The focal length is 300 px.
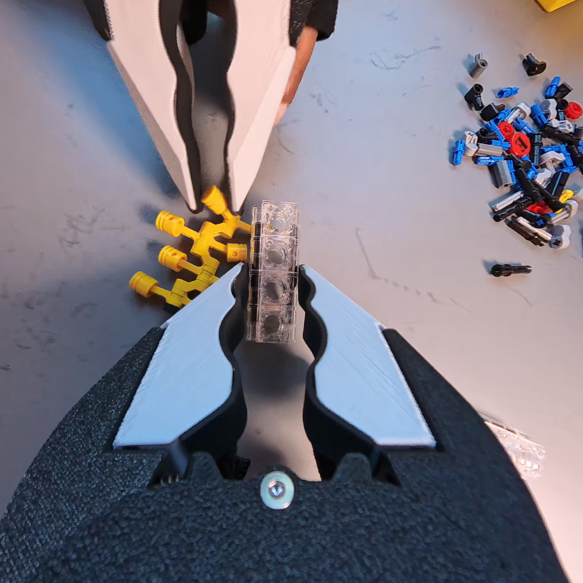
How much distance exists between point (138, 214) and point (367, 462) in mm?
152

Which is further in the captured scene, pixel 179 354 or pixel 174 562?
pixel 179 354

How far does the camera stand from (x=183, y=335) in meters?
0.09

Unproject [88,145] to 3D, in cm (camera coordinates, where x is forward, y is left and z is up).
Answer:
(15.5, 10.9, 7.7)

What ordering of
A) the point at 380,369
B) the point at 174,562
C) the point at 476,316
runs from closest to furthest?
the point at 174,562 < the point at 380,369 < the point at 476,316

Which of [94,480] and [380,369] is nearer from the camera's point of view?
[94,480]

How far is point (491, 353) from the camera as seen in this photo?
0.17 meters

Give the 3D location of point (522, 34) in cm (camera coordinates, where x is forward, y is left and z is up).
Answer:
(23.9, -17.2, 19.1)

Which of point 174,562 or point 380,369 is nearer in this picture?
point 174,562

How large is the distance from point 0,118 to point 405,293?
0.770ft

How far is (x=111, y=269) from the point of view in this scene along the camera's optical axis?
0.470ft

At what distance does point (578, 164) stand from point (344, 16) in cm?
18.6

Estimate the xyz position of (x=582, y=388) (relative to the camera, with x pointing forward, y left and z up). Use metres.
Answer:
(0.178, -0.166, -0.057)

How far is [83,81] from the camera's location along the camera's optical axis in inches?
6.41

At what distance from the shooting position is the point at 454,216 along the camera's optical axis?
0.19 m

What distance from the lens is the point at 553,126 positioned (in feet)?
0.70

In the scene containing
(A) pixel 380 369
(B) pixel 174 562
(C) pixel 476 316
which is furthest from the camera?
(C) pixel 476 316

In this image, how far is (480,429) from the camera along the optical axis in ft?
0.22

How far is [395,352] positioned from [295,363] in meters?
0.07

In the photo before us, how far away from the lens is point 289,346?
151mm

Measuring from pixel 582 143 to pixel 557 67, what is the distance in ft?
0.23

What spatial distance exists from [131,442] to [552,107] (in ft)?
1.00

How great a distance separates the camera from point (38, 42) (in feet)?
0.53
